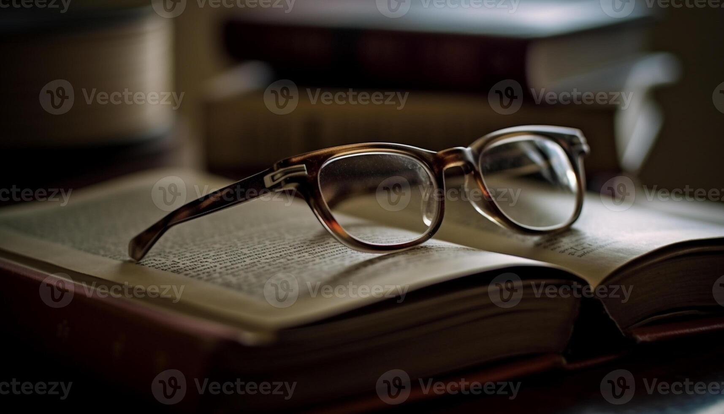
the eyeglass nose bridge at (456, 159) distance to camera (cm):
45.4
depth order the book spine at (378, 57) vs the eyeglass temple arm at (198, 211) - farther:
book spine
the eyeglasses at (414, 187) camera distance (cm):
45.5
pixel (298, 65) camera distance (cm):
74.2
depth reading for pixel (539, 88) (cm):
65.3
dist the eyeglass nose bridge at (456, 159) to the book spine at (378, 57) (cm):
26.6
